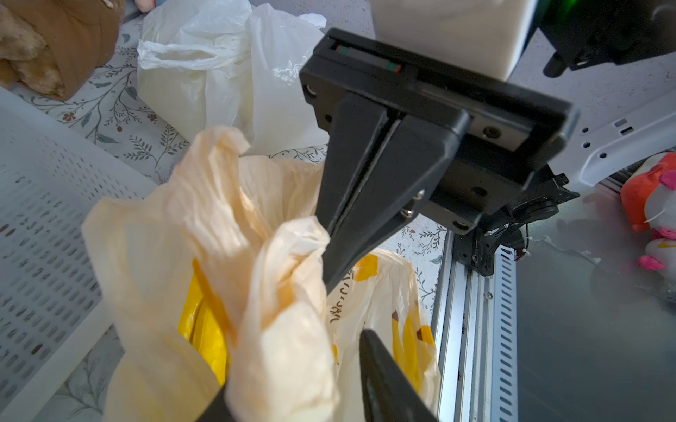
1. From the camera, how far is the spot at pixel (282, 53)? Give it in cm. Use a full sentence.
The spot at pixel (282, 53) is at a depth of 28.8 cm.
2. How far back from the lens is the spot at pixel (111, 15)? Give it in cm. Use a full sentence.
The spot at pixel (111, 15) appears at a camera distance of 36.7 cm.
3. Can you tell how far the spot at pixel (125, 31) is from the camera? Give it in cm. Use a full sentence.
The spot at pixel (125, 31) appears at a camera distance of 43.6 cm.
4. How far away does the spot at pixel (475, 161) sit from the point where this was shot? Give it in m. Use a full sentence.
The spot at pixel (475, 161) is at a depth of 0.096 m.
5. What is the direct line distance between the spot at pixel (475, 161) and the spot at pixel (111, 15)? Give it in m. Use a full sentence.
distance from the spot at pixel (475, 161) to the spot at pixel (111, 15) is roughly 0.543 m
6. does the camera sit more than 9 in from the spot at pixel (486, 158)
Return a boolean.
false
